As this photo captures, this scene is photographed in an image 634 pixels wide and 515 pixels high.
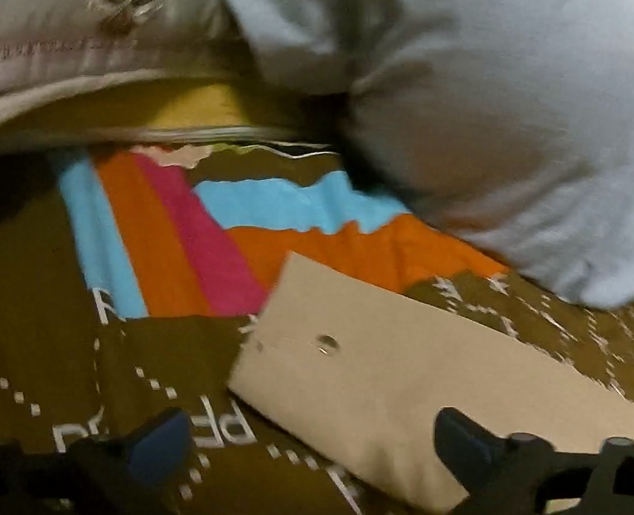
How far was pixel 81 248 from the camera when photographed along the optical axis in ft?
0.779

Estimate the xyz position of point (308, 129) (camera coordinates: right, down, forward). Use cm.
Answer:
(-0.8, -13.0, 44.1)

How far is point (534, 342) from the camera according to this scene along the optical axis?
351 mm

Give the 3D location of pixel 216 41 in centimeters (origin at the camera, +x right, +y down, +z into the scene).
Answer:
(-8.5, -18.9, 35.0)

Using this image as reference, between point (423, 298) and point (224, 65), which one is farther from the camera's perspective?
point (224, 65)

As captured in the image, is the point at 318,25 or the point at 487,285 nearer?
the point at 318,25

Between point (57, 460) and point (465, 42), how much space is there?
31.4 cm

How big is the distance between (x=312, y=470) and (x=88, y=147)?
0.301 m

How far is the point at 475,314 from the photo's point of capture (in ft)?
1.114

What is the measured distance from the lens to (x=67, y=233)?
243 mm

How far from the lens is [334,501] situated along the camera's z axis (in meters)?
0.176

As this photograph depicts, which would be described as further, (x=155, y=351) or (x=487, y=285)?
(x=487, y=285)

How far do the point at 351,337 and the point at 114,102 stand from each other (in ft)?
0.868

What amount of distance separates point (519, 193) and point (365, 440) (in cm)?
28.4

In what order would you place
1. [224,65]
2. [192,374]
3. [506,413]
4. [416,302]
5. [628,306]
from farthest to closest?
[628,306], [224,65], [416,302], [506,413], [192,374]

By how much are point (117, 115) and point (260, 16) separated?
0.464 ft

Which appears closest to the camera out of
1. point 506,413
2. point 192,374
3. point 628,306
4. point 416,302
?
point 192,374

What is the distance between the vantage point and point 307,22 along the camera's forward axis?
12.78 inches

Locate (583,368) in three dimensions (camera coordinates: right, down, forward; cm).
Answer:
(24.7, 9.6, 35.2)

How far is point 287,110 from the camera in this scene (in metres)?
0.431

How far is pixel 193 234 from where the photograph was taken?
29.4 centimetres

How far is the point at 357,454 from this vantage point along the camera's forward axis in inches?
8.02

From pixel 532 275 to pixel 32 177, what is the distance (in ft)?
1.540
